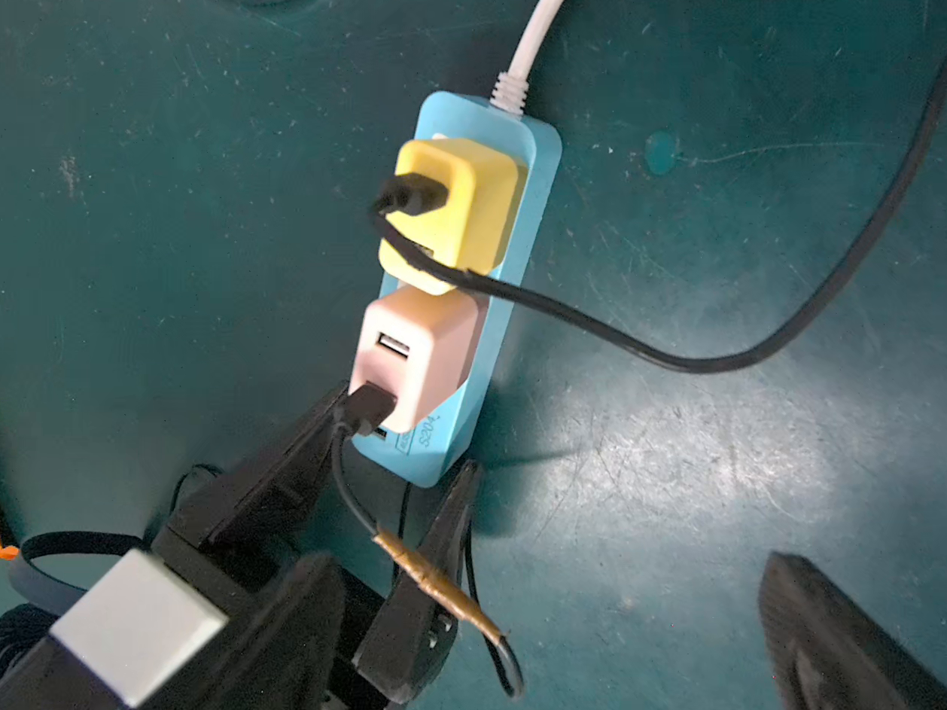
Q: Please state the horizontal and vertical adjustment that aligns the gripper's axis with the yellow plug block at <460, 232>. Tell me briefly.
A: 24 mm left and 35 mm up.
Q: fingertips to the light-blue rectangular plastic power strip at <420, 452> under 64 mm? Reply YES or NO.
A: NO
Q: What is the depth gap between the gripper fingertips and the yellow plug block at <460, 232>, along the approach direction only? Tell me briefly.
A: Looks like 89 mm.
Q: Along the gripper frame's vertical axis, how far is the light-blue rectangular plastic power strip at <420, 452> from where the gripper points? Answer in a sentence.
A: Shift 75 mm down.
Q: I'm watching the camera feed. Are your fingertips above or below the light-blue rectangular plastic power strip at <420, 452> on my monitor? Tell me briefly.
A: In the picture, the fingertips are below the light-blue rectangular plastic power strip at <420, 452>.
